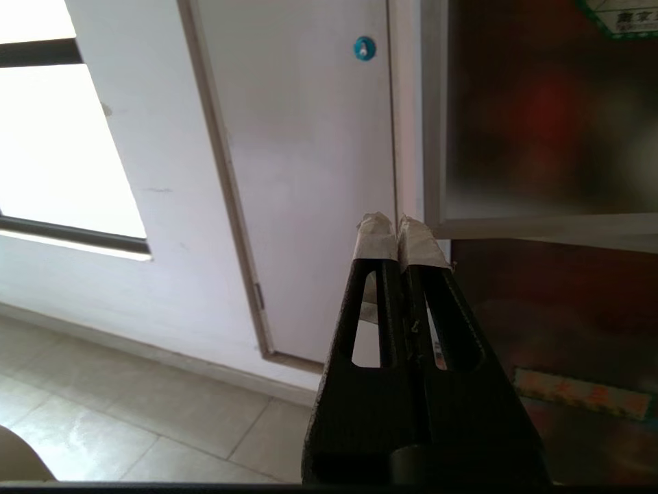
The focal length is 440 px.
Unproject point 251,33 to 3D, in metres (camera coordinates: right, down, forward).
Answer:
(-0.184, -0.508, 1.068)

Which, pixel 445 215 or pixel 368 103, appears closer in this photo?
pixel 445 215

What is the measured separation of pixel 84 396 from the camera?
72.67 inches

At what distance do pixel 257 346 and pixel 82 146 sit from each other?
94.5cm

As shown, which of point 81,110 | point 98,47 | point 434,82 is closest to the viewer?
point 434,82

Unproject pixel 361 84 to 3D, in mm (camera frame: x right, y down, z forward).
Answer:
(74, -366, 1001)

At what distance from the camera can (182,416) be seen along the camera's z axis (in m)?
1.684

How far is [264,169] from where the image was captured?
1247 mm

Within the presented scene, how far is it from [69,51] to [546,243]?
4.842 feet

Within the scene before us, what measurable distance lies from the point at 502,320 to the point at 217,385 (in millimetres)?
1275

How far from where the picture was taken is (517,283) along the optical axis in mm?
825

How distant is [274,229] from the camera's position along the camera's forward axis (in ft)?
4.406

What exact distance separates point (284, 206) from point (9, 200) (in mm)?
1514

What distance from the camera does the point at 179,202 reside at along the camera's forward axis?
1.424 meters

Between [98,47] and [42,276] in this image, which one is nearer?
[98,47]

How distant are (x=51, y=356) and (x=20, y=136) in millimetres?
980

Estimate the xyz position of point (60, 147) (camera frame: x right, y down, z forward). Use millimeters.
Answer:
(-988, -366, 1701)

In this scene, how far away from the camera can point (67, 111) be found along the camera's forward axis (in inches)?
62.31

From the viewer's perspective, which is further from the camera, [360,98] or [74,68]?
[74,68]

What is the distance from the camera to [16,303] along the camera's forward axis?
2372 millimetres

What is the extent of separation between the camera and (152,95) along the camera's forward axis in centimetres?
126.6

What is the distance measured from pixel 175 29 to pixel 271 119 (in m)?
0.318

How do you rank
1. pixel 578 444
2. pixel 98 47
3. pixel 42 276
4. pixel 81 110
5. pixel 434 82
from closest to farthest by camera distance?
pixel 434 82 < pixel 578 444 < pixel 98 47 < pixel 81 110 < pixel 42 276
